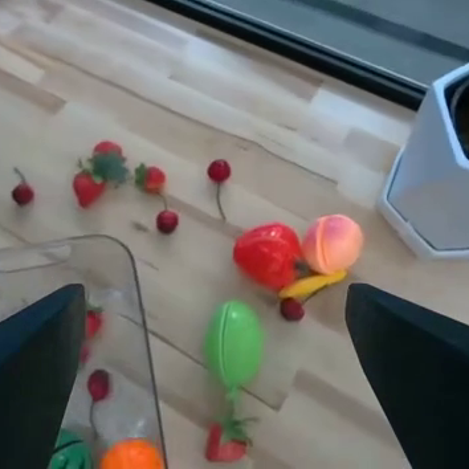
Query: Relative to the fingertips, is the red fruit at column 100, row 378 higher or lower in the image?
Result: The red fruit at column 100, row 378 is lower in the image.
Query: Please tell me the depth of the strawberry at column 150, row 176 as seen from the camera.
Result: In camera coordinates, the strawberry at column 150, row 176 has a depth of 447 mm.
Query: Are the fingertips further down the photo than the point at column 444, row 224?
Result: Yes.
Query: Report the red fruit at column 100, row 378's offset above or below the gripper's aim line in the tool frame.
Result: Measured in the wrist cam image, the red fruit at column 100, row 378's vertical distance from the end effector's aim line is 198 mm down.
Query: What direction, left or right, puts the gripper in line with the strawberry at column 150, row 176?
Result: To reach the strawberry at column 150, row 176, the hand has to go left.
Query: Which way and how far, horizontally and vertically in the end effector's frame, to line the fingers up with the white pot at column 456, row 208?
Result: The alignment correction needed for the white pot at column 456, row 208 in the gripper frame is 203 mm to the right and 51 mm down.
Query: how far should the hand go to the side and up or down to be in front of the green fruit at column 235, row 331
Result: Aligning the claw with the green fruit at column 235, row 331 in the end effector's frame takes 28 mm to the right and 150 mm down.
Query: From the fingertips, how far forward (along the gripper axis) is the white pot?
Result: The approach depth from the fingertips to the white pot is about 229 mm.
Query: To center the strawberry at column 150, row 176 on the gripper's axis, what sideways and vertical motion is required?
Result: To center the strawberry at column 150, row 176 on the tool axis, the gripper moves 50 mm to the left and 54 mm down.
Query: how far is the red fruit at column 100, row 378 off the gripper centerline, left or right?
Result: Relative to the jaws, the side-to-side position of the red fruit at column 100, row 378 is 86 mm to the left.
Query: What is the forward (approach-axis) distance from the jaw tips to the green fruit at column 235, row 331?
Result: Looking down the gripper's axis, the fingertips are behind the green fruit at column 235, row 331 by 207 mm.
